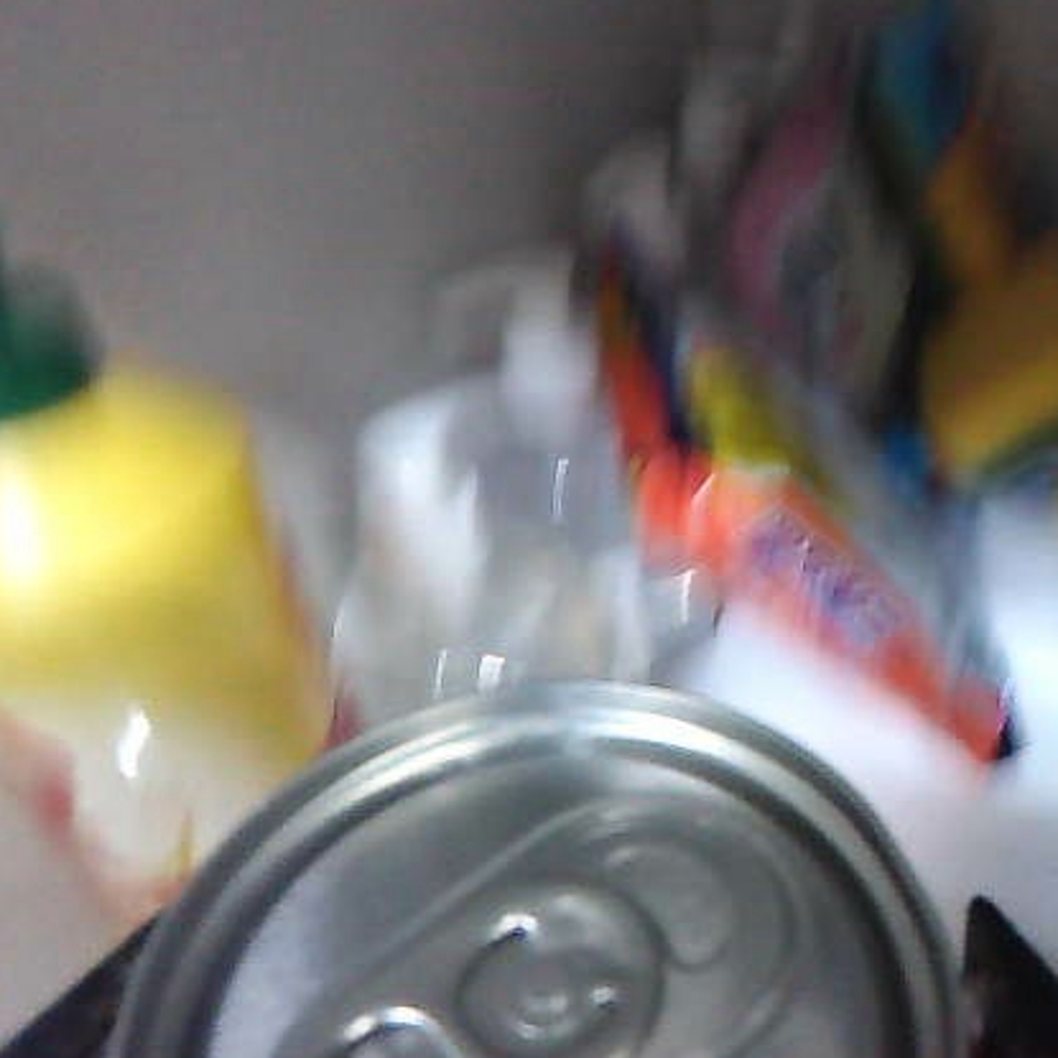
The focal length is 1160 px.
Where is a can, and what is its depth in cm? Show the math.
Location: (595, 883)
Opposite edges: (195, 884), (913, 884)
Size in the image = 913 - 195 = 718 px
Actual size: about 5.8 cm
Depth = focal length * actual size / size in the image = 1160 * 5.8 / 718 = 9.4 cm
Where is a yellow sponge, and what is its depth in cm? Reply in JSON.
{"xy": [1023, 353], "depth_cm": 41.6}
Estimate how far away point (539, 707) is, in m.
0.105
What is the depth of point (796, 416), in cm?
32.7
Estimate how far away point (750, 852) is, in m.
0.099
